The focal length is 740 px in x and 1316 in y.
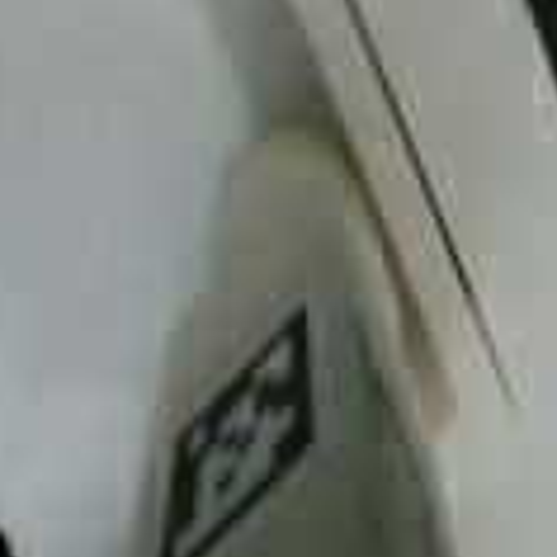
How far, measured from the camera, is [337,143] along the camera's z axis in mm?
133

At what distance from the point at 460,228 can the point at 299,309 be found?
0.110 feet

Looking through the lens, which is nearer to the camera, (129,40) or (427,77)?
(427,77)

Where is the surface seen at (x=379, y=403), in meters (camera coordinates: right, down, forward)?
(0.011, 0.008, 0.081)

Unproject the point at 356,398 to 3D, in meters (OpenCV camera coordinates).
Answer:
(0.008, 0.007, 0.077)

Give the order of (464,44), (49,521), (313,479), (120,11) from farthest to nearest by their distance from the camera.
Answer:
(49,521) → (120,11) → (464,44) → (313,479)

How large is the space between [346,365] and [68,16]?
76 mm

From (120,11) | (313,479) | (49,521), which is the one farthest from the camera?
(49,521)

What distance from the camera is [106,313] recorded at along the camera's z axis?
0.478 feet

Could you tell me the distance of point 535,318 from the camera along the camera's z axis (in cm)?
12.0

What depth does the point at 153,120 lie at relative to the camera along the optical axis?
0.453 ft

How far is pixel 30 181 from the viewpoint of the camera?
0.459 ft

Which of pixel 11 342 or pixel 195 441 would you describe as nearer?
pixel 195 441

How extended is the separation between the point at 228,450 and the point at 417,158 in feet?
0.145

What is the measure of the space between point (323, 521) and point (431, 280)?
5.4 centimetres

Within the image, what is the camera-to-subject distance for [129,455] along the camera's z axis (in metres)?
0.152

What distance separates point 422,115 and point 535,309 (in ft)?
0.087

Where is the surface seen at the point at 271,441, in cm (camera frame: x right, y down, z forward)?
(-0.1, 1.0, 8.2)

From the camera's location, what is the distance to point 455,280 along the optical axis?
4.65 inches

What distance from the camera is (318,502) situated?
0.234 ft

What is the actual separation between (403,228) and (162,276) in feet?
0.167

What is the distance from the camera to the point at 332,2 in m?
0.108

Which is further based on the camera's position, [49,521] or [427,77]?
[49,521]
